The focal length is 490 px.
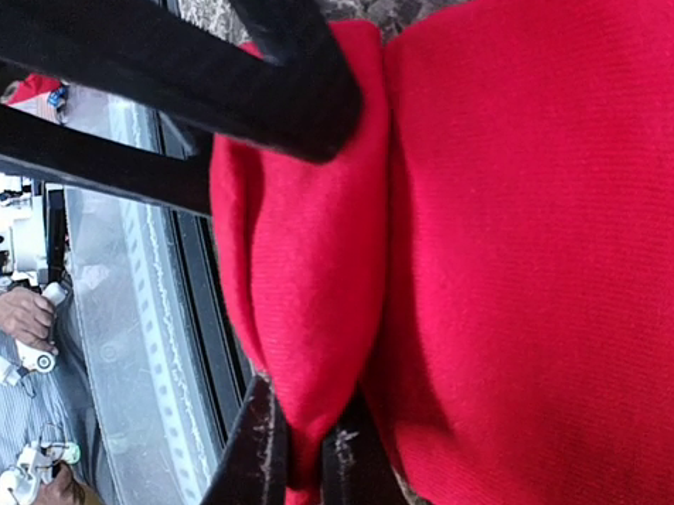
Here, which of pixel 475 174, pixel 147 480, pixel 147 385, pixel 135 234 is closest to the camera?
pixel 475 174

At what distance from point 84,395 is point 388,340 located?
2.923 ft

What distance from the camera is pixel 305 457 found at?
71 millimetres

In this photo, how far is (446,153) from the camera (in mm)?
69

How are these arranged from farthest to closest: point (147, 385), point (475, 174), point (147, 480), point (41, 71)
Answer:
1. point (147, 480)
2. point (147, 385)
3. point (475, 174)
4. point (41, 71)

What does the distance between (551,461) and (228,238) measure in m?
0.062

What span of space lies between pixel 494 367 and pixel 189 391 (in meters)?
0.154

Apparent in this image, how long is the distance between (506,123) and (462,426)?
0.149 feet

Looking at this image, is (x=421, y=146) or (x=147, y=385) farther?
(x=147, y=385)

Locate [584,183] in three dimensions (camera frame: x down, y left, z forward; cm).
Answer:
(-0.8, -3.0, 5.3)

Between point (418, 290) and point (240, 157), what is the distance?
0.120ft

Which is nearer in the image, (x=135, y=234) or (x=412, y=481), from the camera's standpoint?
(x=412, y=481)

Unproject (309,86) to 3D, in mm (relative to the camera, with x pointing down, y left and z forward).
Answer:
(-24, 4, 67)

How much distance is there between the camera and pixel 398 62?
0.244ft

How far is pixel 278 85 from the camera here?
0.063m

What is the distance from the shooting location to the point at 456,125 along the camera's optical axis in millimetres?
67

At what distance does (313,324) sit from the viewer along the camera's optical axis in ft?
0.234

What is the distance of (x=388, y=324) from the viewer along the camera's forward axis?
81mm

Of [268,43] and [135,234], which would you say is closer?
[268,43]

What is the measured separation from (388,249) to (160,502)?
295mm

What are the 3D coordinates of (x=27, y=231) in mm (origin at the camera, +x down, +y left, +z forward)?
(-34, 592, 800)

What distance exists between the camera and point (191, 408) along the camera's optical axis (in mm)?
187

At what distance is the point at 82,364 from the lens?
31.23 inches
